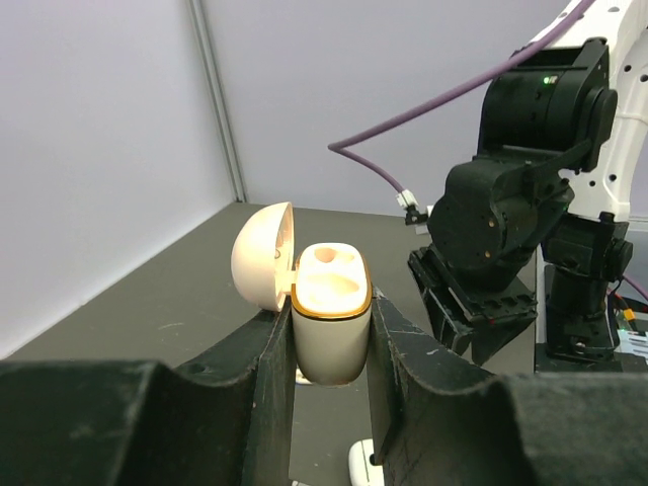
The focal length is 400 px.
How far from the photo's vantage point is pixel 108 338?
0.599m

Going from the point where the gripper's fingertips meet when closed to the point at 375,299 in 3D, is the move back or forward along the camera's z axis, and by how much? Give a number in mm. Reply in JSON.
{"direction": "back", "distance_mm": 22}

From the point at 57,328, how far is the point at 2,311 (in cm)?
7.8

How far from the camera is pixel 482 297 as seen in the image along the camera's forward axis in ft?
1.159

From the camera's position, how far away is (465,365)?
0.078m

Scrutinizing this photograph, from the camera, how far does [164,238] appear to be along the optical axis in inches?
34.53

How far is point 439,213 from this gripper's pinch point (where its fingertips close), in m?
0.162

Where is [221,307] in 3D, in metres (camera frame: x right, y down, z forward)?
(-0.174, 0.103, 0.638)

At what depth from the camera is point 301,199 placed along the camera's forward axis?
3.337 feet

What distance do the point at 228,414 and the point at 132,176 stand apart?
2.780 ft

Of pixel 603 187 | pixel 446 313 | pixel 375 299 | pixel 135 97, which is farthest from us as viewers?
pixel 135 97

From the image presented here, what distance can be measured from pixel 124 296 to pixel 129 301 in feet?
0.077

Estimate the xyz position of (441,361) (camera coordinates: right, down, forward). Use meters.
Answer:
(0.023, 0.024, 0.080)

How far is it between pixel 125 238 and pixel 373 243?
0.495 meters

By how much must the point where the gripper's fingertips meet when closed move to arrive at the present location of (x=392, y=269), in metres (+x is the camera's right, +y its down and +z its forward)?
(0.107, 0.026, 0.530)

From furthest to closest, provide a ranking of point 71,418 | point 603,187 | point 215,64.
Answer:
1. point 215,64
2. point 603,187
3. point 71,418

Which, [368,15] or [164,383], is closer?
[164,383]

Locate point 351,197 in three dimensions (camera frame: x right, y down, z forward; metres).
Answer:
(0.054, -0.110, 0.951)

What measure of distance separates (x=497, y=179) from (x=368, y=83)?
24.54 inches

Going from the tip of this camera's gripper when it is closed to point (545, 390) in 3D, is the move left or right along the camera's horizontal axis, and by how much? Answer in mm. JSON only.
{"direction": "right", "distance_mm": 17}

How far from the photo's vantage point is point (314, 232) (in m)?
0.834

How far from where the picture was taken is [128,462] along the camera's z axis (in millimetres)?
32

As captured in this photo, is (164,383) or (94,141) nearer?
(164,383)

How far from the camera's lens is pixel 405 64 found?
0.758m

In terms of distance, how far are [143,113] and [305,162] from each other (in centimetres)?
36.4

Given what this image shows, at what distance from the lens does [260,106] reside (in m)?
0.937

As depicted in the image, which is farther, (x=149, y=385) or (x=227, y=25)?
(x=227, y=25)
